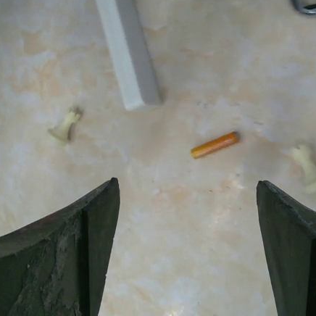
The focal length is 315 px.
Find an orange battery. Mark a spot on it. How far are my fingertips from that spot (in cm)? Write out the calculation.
Where the fingertips would meet: at (187, 187), depth ~ 14.9 cm
Orange battery: at (214, 144), depth ~ 27.2 cm
Ahead = object depth - fingertip depth = 27.2 - 14.9 = 12.3 cm
Right of the fingertips ~ 2.0 cm
Down from the fingertips ~ -2.0 cm
Total distance = sqrt(ahead**2 + right**2 + down**2) = sqrt(12.3**2 + 2.0**2 + (-2.0)**2) = 12.6 cm
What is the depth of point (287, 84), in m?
0.257
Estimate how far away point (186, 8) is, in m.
0.282
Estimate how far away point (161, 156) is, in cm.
29.9
